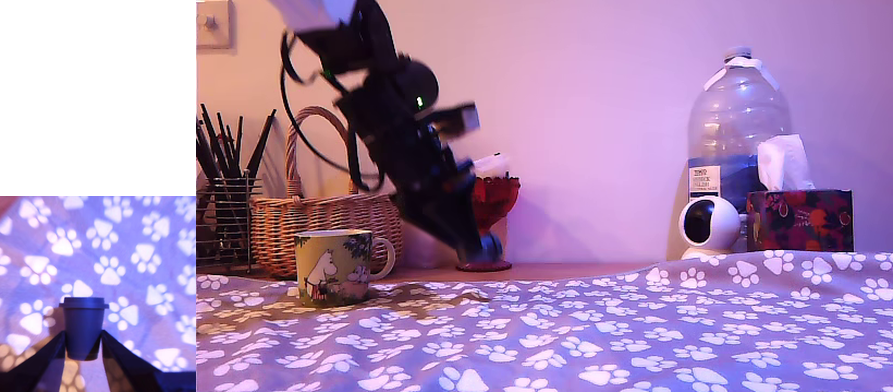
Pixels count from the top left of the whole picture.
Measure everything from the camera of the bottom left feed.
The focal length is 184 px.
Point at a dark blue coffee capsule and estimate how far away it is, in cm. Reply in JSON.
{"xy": [83, 326], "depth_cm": 11.8}
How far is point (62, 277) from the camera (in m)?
0.179
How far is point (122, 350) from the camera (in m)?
0.095
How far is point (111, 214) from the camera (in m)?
0.197
